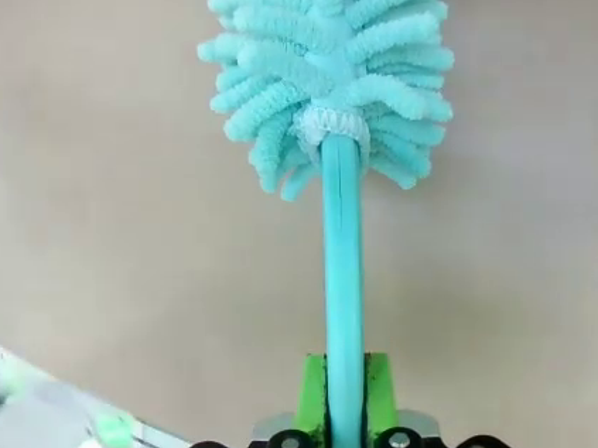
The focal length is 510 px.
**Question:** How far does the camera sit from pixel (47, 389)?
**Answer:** Somewhere near 56.0 cm.

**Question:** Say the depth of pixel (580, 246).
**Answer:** Around 28.1 cm.

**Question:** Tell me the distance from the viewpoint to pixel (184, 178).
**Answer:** 35.2 cm.

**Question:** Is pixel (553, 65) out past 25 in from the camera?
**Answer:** no

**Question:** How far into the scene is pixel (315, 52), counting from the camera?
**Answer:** Estimated at 12.1 cm.

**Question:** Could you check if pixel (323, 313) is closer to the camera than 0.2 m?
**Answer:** no

